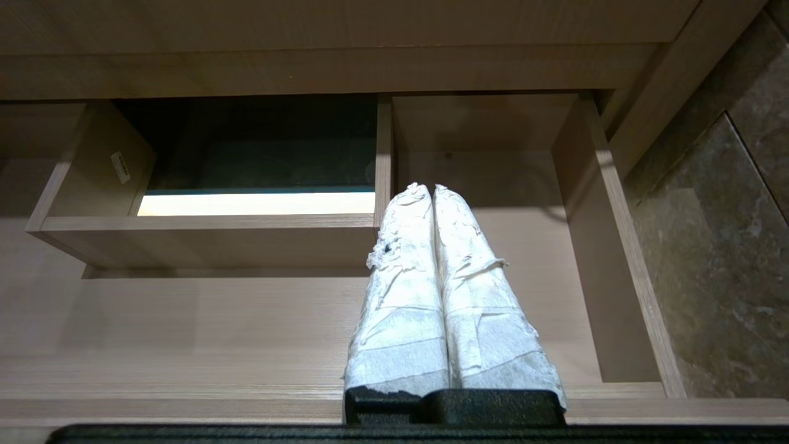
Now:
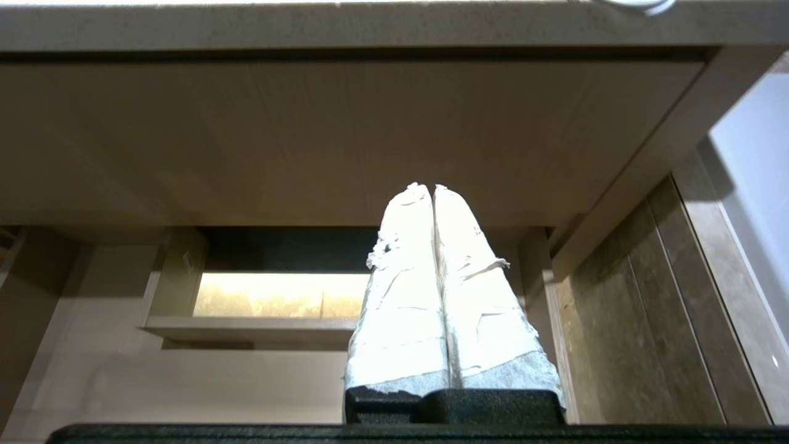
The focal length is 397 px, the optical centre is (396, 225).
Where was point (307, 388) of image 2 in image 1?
[277, 323]
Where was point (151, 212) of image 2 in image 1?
[40, 58]
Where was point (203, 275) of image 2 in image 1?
[146, 195]
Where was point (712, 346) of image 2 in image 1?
out of view
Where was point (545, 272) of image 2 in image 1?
[600, 154]
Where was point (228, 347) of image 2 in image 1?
[172, 273]
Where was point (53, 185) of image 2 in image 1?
out of view
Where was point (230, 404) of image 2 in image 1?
[172, 345]
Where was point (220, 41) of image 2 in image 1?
out of view
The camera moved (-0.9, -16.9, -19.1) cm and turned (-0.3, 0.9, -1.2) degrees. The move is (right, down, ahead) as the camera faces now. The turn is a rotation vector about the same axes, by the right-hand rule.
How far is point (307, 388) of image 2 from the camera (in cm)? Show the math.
In image 1: (277, 323)
Lens distortion: small
With the camera's turn undone = (277, 323) rotated by (0.3, -0.9, 1.2) degrees = (268, 319)
Parallax in y = 319 − 388 = -69 px
Pixels from centre = 319 − 225 = 94 px
Depth = (focal length × move down − pixels from centre × move ahead) / parallax = (397 × (-16.9) − 94 × (-19.1)) / (-69) = (-6709.3 − (-1795.4)) / (-69) = -4913.9 / (-69) = 71.2 cm
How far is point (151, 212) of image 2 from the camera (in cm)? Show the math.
In image 1: (40, 58)
Lens distortion: small
With the camera's turn undone = (40, 58) rotated by (0.3, -0.9, 1.2) degrees = (31, 46)
Parallax in y = 46 − 212 = -166 px
Pixels from centre = 46 − 225 = -179 px
Depth = (focal length × move down − pixels from centre × move ahead) / parallax = (397 × (-16.9) − (-179) × (-19.1)) / (-166) = (-6709.3 − 3418.9) / (-166) = -10128.2 / (-166) = 61.0 cm
